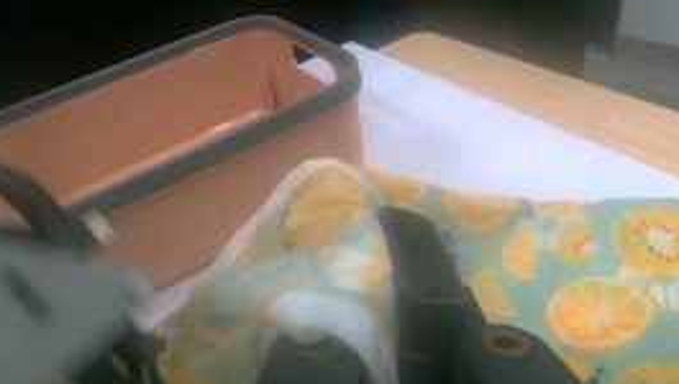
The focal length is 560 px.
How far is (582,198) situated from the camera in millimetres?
363

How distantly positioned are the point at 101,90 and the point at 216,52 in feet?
0.34

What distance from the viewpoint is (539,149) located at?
1.361 ft

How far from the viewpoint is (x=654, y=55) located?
169.0 cm

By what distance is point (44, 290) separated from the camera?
0.13 metres

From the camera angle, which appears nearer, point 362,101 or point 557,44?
point 362,101

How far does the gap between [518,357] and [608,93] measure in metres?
0.49

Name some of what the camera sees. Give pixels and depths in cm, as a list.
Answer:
- bin [172, 126]: 50.4 cm

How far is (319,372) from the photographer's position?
0.216ft

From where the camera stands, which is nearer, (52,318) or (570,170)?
(52,318)

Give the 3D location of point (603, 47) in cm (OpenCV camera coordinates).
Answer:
(81.6, -44.6, 176.4)

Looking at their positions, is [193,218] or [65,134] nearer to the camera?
[193,218]

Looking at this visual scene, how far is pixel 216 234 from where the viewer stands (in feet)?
1.20

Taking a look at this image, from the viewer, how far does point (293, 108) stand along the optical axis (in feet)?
1.14

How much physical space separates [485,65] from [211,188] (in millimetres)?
346

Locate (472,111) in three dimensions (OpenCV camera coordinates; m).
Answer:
(0.112, -0.067, 0.477)

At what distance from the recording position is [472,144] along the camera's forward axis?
435mm

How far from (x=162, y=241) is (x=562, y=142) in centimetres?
29.2
